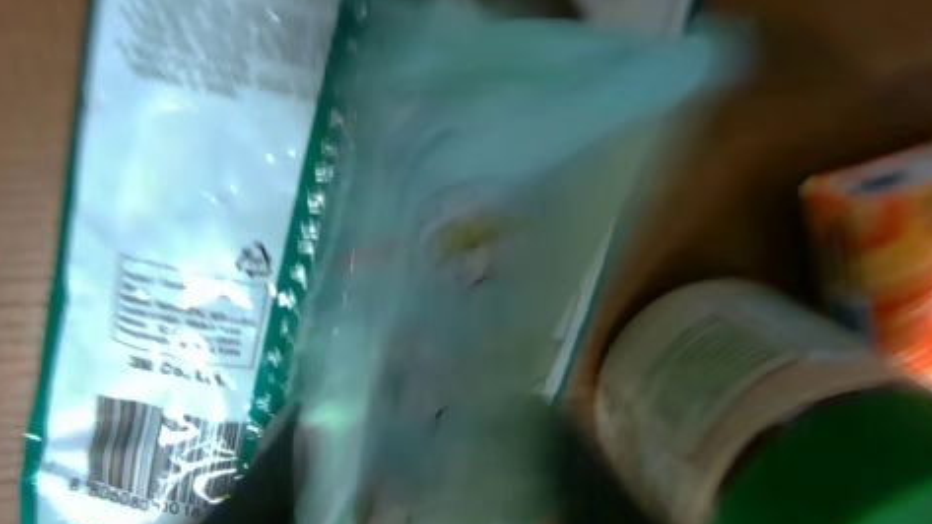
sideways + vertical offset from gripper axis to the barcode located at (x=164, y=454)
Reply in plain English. Go 6.4 cm left and 5.1 cm down.
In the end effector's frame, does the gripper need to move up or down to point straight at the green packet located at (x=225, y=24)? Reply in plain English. Go up.
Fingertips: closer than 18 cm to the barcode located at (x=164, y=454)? yep
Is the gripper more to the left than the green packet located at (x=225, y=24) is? nope
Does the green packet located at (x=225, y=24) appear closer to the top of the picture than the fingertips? Yep.
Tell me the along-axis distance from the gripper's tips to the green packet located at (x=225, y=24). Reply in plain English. Roughly 6.8 cm ahead of the tips.
